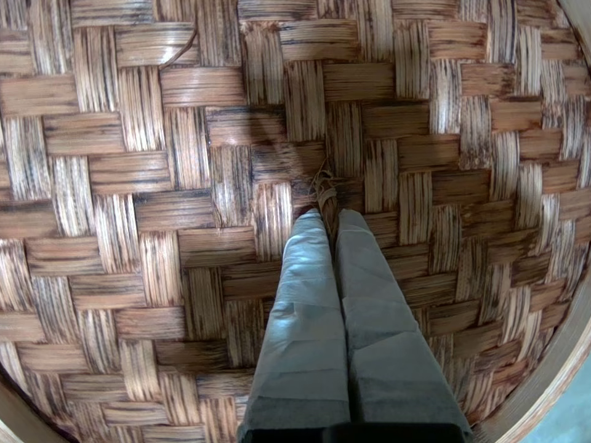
How much is the distance from the small knot handle at 324,191 to the spot at pixel 206,245? Roughly is fine.
Answer:
Just about 0.05 metres.
How long would a straight line from the spot at pixel 400,244 to the spot at pixel 154,101 be? Roughly is fine.
Answer:
Roughly 0.10 metres.
What distance separates the small knot handle at 324,191 from the camera? Roughly is fine.
Answer:
Estimated at 0.14 metres.
the depth at the spot at pixel 446,319? Roughly is fine.
Answer:
That's 0.16 metres.
What depth would a depth sensor at the camera report for the spot at pixel 187,300? Roughly is fine.
Answer:
Close to 0.14 metres.
I need to know: is the spot at pixel 72,221 over 0.068 metres from the camera? Return a boolean.
Answer:
true
